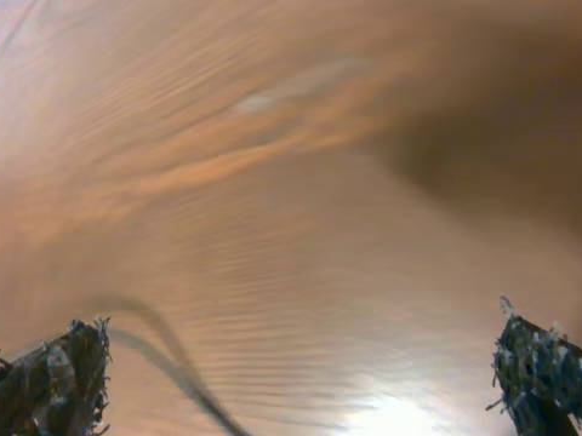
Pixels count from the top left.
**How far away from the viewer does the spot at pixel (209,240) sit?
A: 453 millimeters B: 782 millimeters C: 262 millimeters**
C

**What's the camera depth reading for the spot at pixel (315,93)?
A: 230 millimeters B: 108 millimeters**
A

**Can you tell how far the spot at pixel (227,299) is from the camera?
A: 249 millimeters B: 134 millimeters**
A

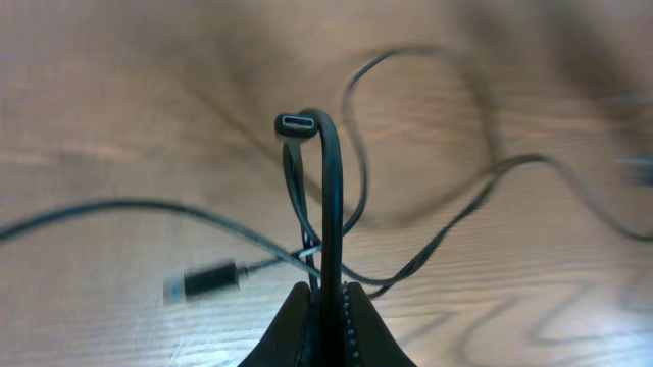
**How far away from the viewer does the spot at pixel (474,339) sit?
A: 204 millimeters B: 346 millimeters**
B

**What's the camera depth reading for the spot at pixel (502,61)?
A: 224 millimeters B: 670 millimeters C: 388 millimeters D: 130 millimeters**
C

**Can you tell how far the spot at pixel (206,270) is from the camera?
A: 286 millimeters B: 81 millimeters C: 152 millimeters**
A

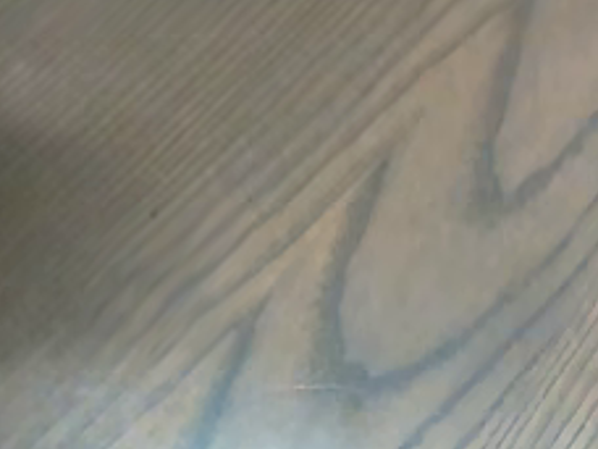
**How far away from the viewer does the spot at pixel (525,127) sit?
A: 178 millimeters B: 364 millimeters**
B

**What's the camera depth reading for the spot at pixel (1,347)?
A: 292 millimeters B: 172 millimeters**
A

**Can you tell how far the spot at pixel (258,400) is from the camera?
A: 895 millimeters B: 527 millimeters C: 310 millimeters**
C

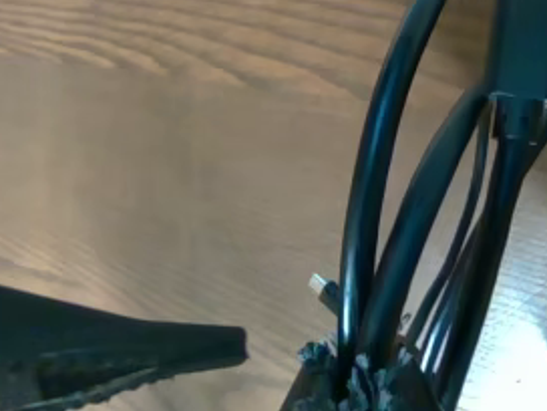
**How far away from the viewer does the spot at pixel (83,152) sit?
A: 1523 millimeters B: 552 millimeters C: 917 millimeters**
B

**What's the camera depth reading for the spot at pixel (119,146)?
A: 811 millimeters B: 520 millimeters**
B

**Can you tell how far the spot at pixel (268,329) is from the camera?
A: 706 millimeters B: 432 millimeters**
B

